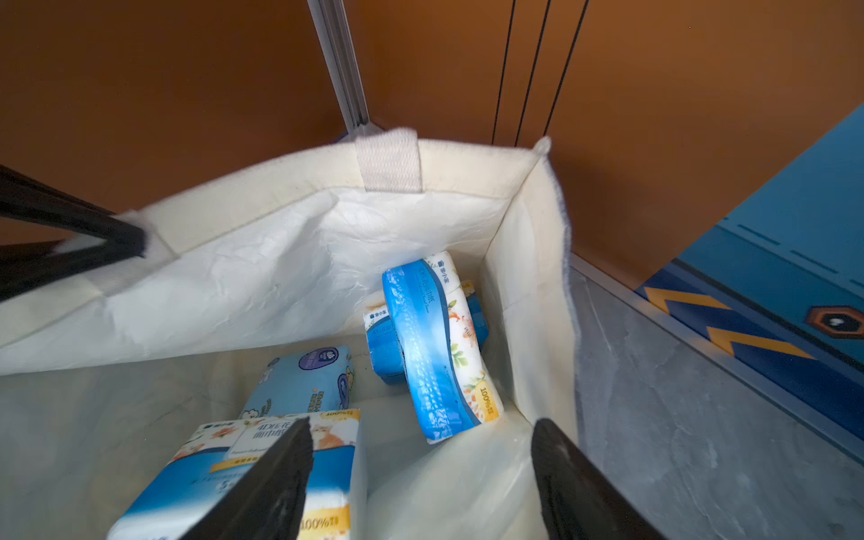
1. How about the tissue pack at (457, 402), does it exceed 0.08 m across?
No.
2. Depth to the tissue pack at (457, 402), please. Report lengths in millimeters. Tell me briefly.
The tissue pack at (457, 402) is at a depth of 230 mm.
